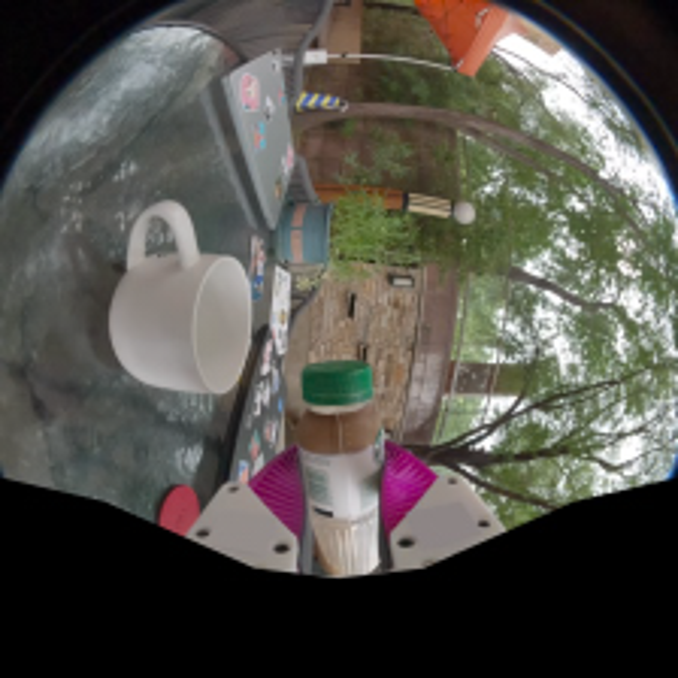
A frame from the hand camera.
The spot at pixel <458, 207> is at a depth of 2196 mm.
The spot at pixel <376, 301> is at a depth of 3260 mm.
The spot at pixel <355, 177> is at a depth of 2190 mm.
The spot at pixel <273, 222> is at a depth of 446 mm.
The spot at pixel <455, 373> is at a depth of 3431 mm.
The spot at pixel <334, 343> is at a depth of 3427 mm.
